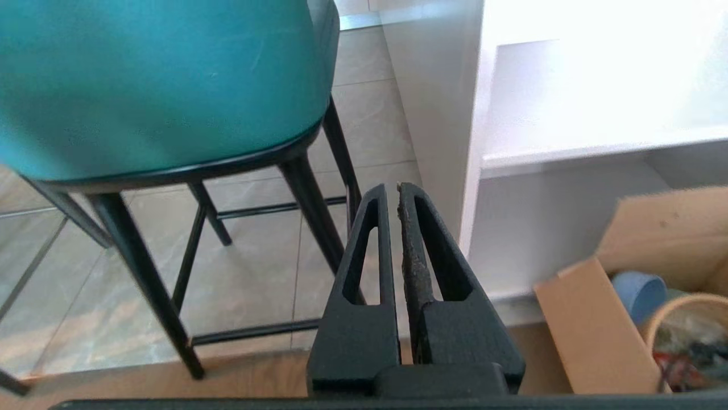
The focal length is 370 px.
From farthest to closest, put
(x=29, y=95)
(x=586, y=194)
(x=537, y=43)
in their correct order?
(x=586, y=194)
(x=537, y=43)
(x=29, y=95)

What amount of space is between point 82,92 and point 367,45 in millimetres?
1749

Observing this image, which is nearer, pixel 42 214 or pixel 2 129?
pixel 2 129

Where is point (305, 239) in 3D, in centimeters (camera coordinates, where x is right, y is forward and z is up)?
(-16.9, 101.5, -8.9)

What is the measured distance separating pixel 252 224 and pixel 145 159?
0.729 metres

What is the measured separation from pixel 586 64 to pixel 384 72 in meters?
1.158

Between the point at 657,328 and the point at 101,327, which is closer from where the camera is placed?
the point at 657,328

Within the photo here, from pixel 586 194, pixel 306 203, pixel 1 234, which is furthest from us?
pixel 1 234

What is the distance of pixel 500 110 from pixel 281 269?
66.7cm

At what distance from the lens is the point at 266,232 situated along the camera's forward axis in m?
1.053

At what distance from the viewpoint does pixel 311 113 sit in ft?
1.313

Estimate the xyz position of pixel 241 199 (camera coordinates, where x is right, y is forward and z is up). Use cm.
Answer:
(-40.1, 117.1, 2.7)

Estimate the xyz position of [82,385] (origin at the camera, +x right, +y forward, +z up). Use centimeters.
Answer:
(-62.7, 79.8, -39.2)

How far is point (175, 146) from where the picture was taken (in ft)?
1.178

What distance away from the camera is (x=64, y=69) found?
28.1cm

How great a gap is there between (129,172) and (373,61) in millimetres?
1531

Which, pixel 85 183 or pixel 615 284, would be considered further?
pixel 615 284

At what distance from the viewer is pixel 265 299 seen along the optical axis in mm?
897

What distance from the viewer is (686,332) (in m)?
0.593

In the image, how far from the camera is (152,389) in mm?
775

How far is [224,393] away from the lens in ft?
2.472

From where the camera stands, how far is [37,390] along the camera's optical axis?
2.633ft

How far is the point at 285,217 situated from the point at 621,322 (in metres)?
0.838
